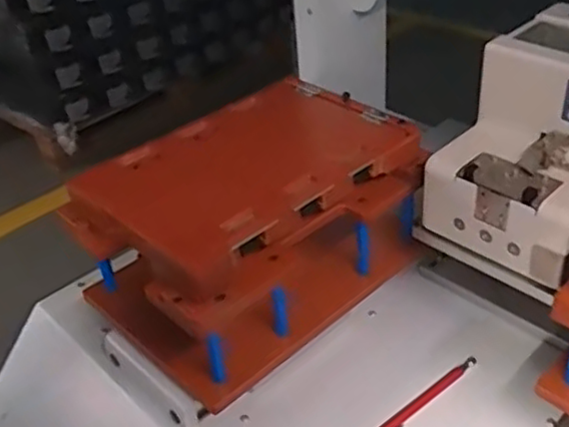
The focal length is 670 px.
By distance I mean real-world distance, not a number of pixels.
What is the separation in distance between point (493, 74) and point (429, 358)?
247 millimetres

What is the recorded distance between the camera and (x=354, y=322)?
2.074 feet

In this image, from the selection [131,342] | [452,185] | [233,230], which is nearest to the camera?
[233,230]

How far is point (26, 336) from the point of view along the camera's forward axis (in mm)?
676

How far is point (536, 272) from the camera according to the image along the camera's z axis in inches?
19.85

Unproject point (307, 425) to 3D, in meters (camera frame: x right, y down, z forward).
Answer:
(0.018, 0.170, 0.543)

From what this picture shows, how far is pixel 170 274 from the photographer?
467mm

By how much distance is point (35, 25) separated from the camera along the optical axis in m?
2.04

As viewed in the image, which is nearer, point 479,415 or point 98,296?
point 479,415

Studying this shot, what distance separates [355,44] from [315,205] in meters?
0.37

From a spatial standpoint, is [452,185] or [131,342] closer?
[452,185]

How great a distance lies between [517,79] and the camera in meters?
0.52

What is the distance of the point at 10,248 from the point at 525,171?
1.70 m

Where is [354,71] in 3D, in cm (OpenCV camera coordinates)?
(9.1, -18.5, 86.8)

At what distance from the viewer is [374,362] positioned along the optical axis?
0.59 m

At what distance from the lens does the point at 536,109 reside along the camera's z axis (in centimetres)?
52.3

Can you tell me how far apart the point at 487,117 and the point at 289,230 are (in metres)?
0.19

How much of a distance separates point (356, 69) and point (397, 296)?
0.34 metres

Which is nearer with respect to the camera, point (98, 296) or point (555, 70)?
point (555, 70)

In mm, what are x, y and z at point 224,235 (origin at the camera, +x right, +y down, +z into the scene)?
(-41, 15, 472)

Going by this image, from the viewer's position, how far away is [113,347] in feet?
1.99

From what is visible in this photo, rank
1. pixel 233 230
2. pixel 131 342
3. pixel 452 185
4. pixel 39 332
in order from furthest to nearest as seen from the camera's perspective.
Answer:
pixel 39 332
pixel 131 342
pixel 452 185
pixel 233 230

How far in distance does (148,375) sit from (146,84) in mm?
1913
